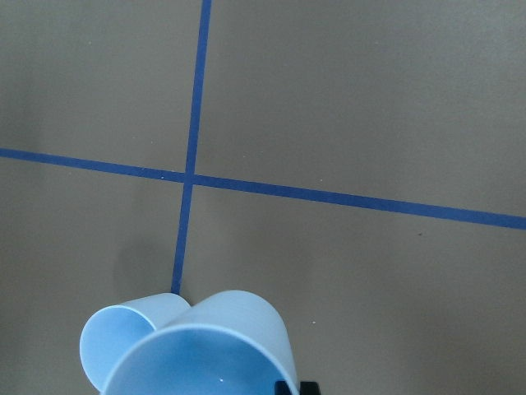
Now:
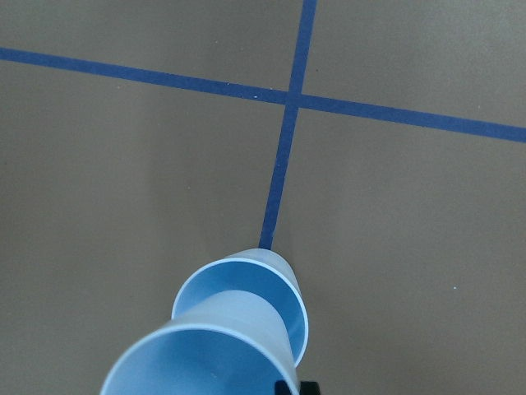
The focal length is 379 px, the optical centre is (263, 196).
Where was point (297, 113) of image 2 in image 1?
[192, 189]
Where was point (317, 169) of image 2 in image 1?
[208, 231]
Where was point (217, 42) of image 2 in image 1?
[134, 138]
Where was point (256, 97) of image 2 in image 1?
[163, 178]
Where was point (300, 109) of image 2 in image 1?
[194, 186]
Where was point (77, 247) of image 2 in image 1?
[47, 293]
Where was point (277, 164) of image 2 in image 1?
[180, 227]
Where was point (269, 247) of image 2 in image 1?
[178, 291]
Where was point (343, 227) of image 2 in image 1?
[229, 274]
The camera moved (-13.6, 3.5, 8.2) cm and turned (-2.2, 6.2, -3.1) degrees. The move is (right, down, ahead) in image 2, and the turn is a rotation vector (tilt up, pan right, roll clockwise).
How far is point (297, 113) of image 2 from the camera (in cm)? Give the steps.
Match in image 1: (192, 189)
Lens distortion: small
Corrected for the turn = (192, 189) rotated by (2.2, -6.2, 3.1) degrees = (149, 169)
Shift in x = 149 - 297 = -148 px
Pixels from centre = 149 - 263 = -114 px
Depth = (focal length · move right - pixels from centre · move ahead) / shift = (379 · (-13.6) - (-114) · 8.2) / (-148) = (-5154.4 - (-934.8)) / (-148) = -4219.6 / (-148) = 28.5 cm
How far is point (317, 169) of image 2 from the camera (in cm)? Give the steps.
Match in image 1: (208, 231)
Lens distortion: small
Corrected for the turn = (208, 231) rotated by (2.2, -6.2, 3.1) degrees = (164, 213)
Shift in x = 164 - 317 = -153 px
Pixels from centre = 164 - 263 = -99 px
Depth = (focal length · move right - pixels from centre · move ahead) / shift = (379 · (-13.6) - (-99) · 8.2) / (-153) = (-5154.4 - (-811.8)) / (-153) = -4342.6 / (-153) = 28.4 cm
